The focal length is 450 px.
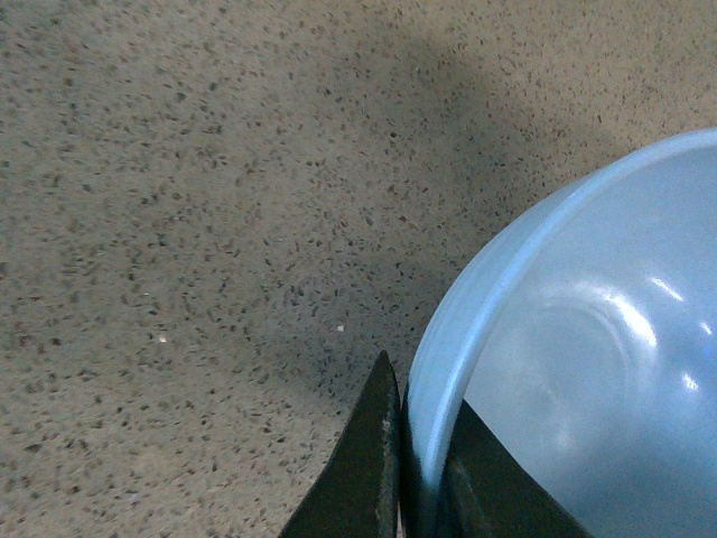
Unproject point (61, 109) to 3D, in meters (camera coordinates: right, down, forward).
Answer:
(-0.090, -0.050, 0.134)

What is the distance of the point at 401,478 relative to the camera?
0.065 metres

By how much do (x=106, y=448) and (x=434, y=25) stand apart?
0.203 meters

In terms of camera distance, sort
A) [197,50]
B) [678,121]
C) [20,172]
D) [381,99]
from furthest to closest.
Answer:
1. [678,121]
2. [381,99]
3. [197,50]
4. [20,172]

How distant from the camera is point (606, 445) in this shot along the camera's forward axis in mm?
146

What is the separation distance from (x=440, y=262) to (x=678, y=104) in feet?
0.601

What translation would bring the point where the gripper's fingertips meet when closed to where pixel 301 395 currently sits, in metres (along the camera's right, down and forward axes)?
(-0.028, 0.019, 0.048)

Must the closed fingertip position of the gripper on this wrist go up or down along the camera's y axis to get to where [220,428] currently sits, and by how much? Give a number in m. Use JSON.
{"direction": "down", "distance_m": 0.026}

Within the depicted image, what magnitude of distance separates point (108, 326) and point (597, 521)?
0.161 m

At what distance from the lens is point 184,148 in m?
0.146

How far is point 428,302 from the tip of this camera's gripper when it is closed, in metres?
0.073

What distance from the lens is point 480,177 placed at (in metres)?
0.190

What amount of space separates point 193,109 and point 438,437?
0.435 feet

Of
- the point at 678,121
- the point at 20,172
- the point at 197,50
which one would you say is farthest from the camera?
the point at 678,121

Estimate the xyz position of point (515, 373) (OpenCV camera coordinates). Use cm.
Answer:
(4.9, 3.1, 13.9)

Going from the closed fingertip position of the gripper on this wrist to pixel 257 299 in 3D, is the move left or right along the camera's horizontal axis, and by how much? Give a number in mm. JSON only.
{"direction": "left", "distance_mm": 42}

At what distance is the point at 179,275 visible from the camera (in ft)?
0.460

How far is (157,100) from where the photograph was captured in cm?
14.5

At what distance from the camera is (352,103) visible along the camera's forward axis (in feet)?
0.568

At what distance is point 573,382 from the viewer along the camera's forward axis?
145mm

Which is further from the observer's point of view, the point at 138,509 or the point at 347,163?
the point at 347,163

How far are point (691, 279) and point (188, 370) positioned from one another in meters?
0.156

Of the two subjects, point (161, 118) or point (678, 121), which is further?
point (678, 121)

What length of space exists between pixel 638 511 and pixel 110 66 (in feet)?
0.717

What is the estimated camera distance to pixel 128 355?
0.433 ft

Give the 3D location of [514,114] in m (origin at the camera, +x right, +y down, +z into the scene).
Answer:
(0.071, -0.073, 0.202)
